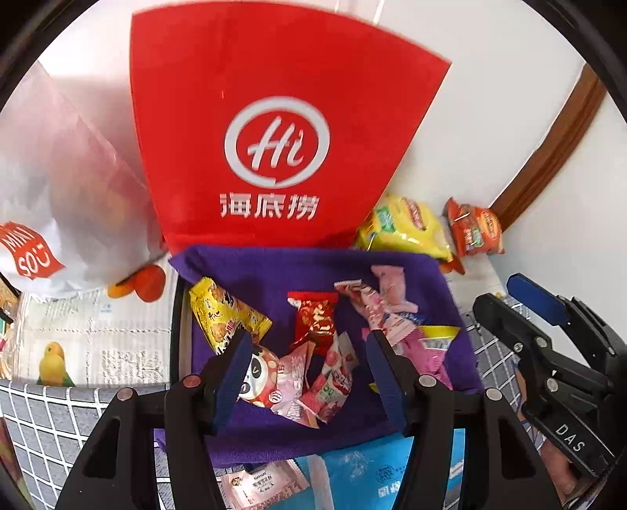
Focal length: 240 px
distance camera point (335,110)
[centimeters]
15.0 cm

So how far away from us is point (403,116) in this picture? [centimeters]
15.5 cm

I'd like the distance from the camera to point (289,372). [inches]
7.0 in

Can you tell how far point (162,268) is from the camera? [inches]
10.1 in

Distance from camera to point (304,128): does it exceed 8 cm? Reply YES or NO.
YES

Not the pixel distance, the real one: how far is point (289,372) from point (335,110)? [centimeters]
20.4 cm

